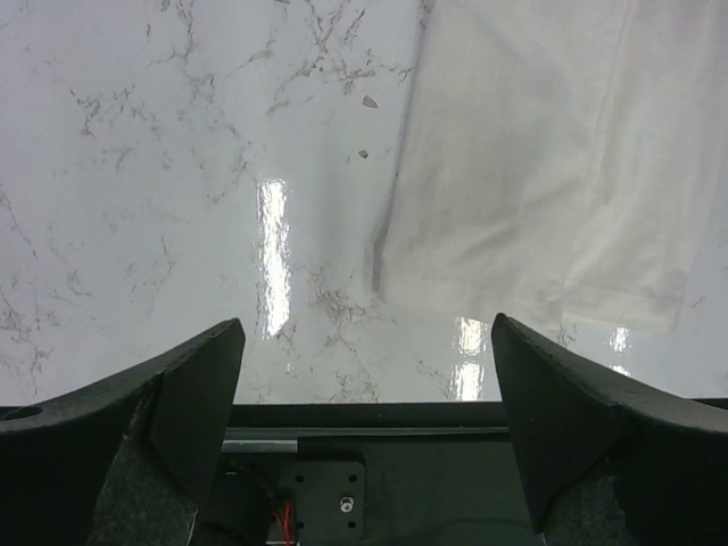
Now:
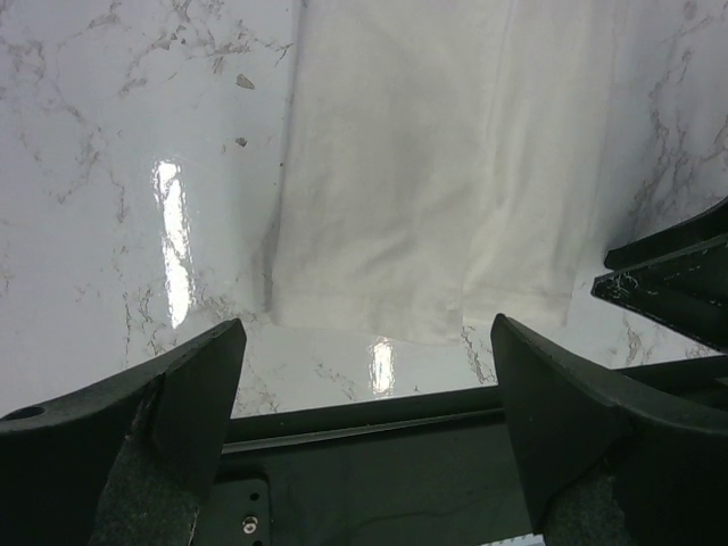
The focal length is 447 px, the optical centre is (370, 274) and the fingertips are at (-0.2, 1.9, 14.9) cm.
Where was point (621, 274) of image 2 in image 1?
out of view
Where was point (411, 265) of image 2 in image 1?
[512, 254]
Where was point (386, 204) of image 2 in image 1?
[492, 195]
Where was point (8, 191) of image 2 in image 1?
[178, 193]
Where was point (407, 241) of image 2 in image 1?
[510, 231]
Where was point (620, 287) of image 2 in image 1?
out of view
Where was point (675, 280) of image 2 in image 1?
out of view
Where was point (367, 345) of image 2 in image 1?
[466, 345]
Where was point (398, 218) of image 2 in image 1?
[503, 209]
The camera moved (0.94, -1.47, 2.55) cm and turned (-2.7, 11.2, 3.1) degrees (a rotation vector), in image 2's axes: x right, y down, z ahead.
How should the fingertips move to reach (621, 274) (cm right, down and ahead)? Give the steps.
Match in image 1: out of view, so can't triangulate
Estimated depth ≈ 27.5 cm
Right of the camera ≈ 15.6 cm
Down from the camera ≈ 0.0 cm
From the fingertips = (right, down, depth) − fingertips = (15.6, 0.0, 27.5) − (-0.2, 1.9, 14.9) = (15.8, -1.9, 12.6) cm
Between the fingers? no
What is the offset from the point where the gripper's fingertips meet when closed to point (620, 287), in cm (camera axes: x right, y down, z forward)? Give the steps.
Match in image 1: out of view, so can't triangulate
Estimated depth ≈ 27.7 cm
Right of the camera ≈ 15.7 cm
Down from the camera ≈ 0.8 cm
From the fingertips = (right, down, depth) − fingertips = (15.7, 0.8, 27.7) − (-0.2, 1.9, 14.9) = (15.9, -1.1, 12.8) cm
Between the fingers? no
